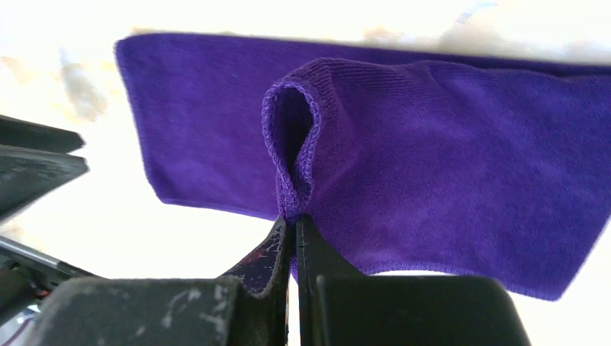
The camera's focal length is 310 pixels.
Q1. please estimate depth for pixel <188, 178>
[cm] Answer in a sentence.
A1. Pixel <188, 178> appears at a camera distance of 27.2 centimeters.

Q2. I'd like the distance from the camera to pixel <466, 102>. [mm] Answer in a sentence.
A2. Pixel <466, 102> is at a depth of 175 millimeters.

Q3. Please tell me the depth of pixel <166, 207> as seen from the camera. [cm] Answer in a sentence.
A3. The depth of pixel <166, 207> is 30.7 centimeters.

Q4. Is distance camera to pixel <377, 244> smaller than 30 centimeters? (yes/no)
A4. yes

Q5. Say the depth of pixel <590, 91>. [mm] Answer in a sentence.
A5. The distance from the camera to pixel <590, 91> is 166 millimeters.

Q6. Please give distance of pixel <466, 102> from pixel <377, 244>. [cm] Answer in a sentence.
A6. Between pixel <466, 102> and pixel <377, 244>, the distance is 10.0 centimeters.

